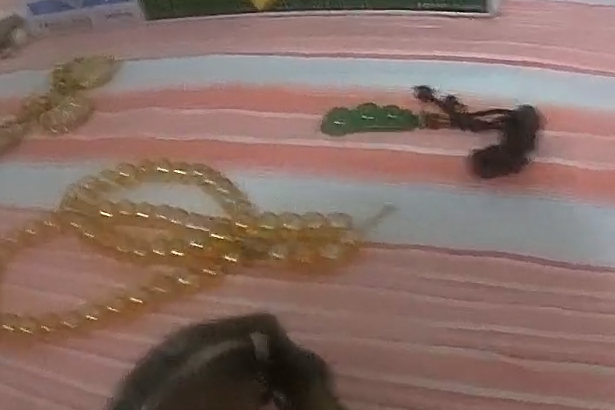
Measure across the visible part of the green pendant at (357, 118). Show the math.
Physical size ≈ 3.4 cm
Opposite edges: (322, 121), (418, 114)
Size in pixels = √((418 - 322)² + (121 - 114)²) = 96 px
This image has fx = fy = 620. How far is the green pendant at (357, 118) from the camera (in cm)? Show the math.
Distance from the camera = focal length · physical size / size in pixels = 620 · 3.4 / 96 = 22.0 cm
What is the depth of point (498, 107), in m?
0.21
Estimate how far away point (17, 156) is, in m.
0.24
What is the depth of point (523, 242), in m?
0.16
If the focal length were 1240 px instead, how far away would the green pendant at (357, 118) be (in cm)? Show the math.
Distance from the camera = focal length · physical size / size in pixels = 1240 · 3.4 / 96 = 43.9 cm
